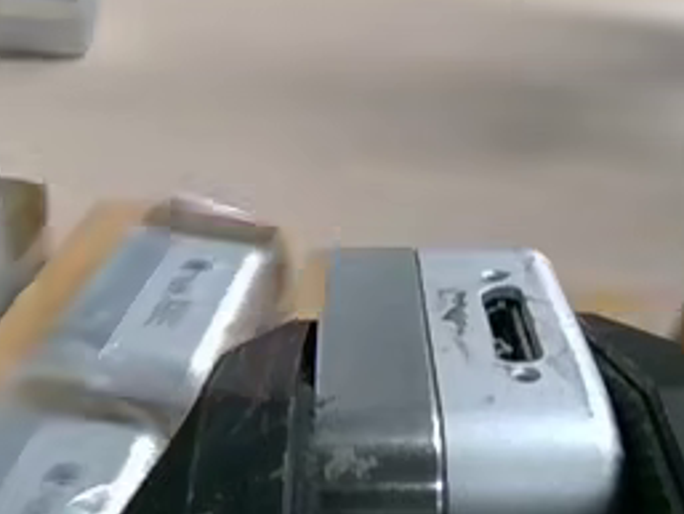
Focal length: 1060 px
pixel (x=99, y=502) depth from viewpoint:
11.8 cm
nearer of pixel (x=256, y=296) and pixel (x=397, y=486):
Pixel (x=397, y=486)
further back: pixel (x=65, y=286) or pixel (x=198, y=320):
Pixel (x=65, y=286)
